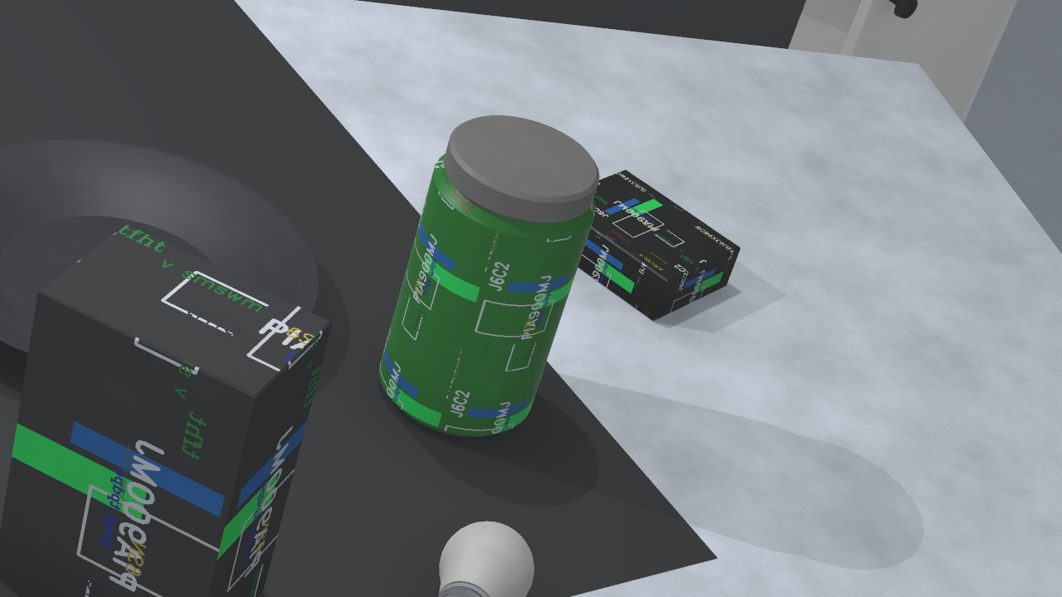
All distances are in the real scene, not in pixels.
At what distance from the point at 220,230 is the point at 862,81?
560 mm

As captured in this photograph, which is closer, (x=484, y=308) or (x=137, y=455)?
(x=137, y=455)

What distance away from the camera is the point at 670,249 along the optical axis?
1.170 m

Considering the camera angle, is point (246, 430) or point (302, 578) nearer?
point (246, 430)

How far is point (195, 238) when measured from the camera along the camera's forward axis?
1098mm

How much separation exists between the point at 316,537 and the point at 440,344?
11.4 centimetres

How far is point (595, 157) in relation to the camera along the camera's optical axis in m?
1.291

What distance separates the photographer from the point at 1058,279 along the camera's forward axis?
4.324 feet

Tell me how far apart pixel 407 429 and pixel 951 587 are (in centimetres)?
27.9

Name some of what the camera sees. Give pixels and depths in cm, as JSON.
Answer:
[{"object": "jar", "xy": [489, 275], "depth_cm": 96.9}]

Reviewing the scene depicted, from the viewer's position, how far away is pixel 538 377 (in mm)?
1031

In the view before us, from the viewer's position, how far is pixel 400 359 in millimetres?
1017

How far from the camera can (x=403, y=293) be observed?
101.2 cm

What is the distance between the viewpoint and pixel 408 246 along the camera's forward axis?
115.5 cm

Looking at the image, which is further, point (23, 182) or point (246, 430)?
point (23, 182)

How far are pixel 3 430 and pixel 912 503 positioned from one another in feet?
1.505

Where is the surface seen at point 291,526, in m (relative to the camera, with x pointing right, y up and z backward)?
(-0.108, -0.103, -0.945)

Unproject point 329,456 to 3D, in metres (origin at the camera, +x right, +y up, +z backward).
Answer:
(-0.095, -0.075, -0.991)
